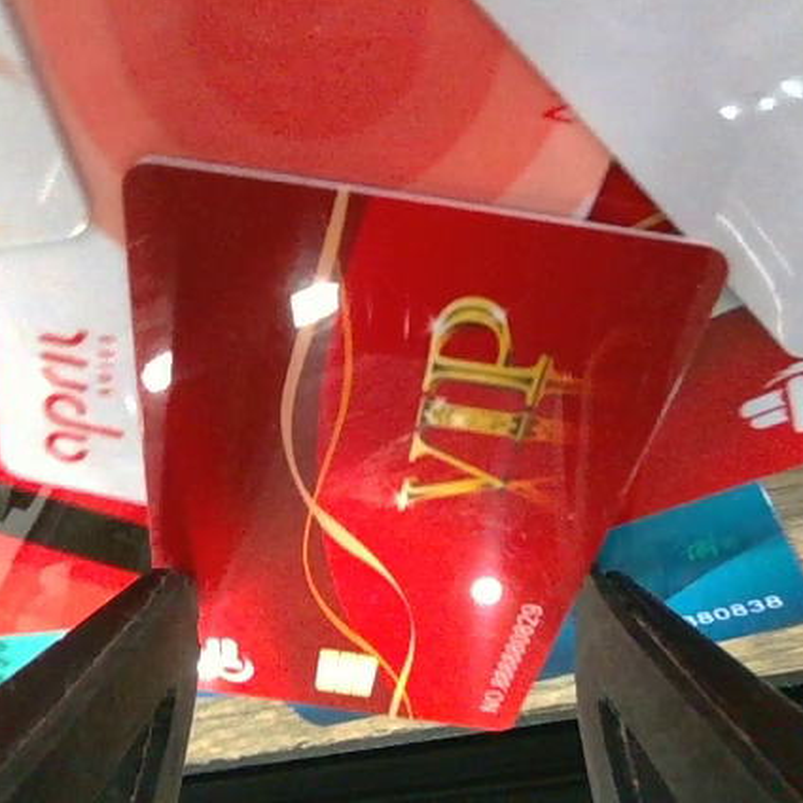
If an object at the centre and the white VIP card seen at (771,55) were listed from left to right, would the white VIP card seen at (771,55) be listed before or after the centre object?
Answer: After.
Reading this photo right to left, which comes first, the red VIP card seen at (406,396) or the white VIP card seen at (771,55)?
Answer: The white VIP card.
